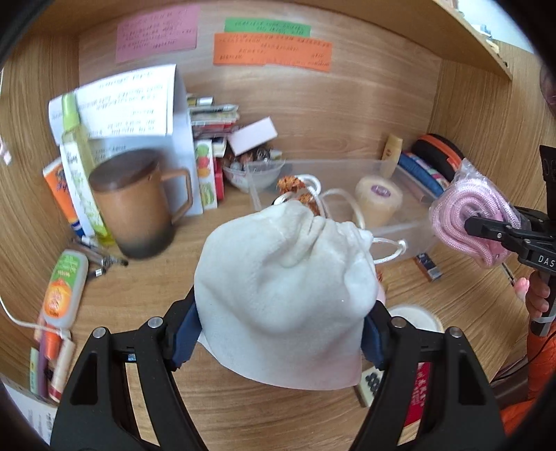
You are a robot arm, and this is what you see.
<question>Between the white drawstring pouch @ column 285, row 288 and the brown mug @ column 139, row 205, which is nearer the lens?
Options: the white drawstring pouch | the brown mug</question>
<answer>the white drawstring pouch</answer>
<question>distance from point column 149, row 126 to the white drawstring pouch @ column 285, row 288?
Options: 19.9 centimeters | 28.3 centimeters | 40.2 centimeters</question>
<answer>19.9 centimeters</answer>
<question>Please give distance of point column 344, row 294 from point column 299, row 345. (Unit: centimetres)</question>
<answer>2.9 centimeters</answer>
<question>Quick one: depth of point column 299, row 345?
Options: 2.1 centimeters | 7.7 centimeters | 4.1 centimeters | 14.5 centimeters</question>
<answer>7.7 centimeters</answer>
